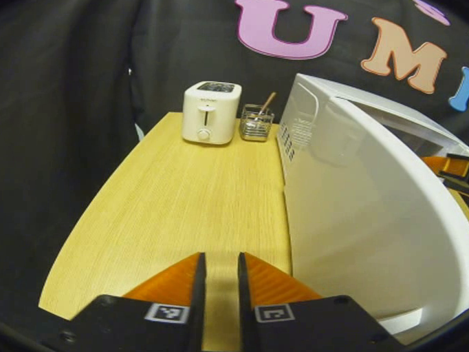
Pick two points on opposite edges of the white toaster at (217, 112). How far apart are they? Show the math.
Physical span: about 12.1 cm
Edges: (183, 109), (236, 115)
Span in the image = sqrt((236 - 183)^2 + (115 - 109)^2) = 53 px
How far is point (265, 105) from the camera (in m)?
0.59
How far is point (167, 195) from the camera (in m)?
0.38
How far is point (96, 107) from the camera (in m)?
0.51
